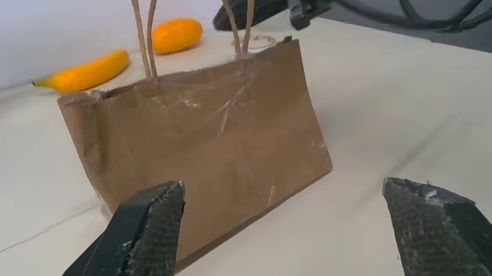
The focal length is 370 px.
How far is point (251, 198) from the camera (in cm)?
29.0
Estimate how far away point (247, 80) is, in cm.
27.8
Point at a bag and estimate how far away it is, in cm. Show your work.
Position in the image: (202, 157)
Opposite edges: (74, 141), (289, 39)
Span in the image = √((289 − 74)² + (141 − 39)²) = 238 px
Real span ≈ 17.3 cm
Distance = focal length × real span / span in the image = 370 × 17.3 / 238 = 26.9 cm
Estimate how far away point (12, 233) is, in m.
0.319
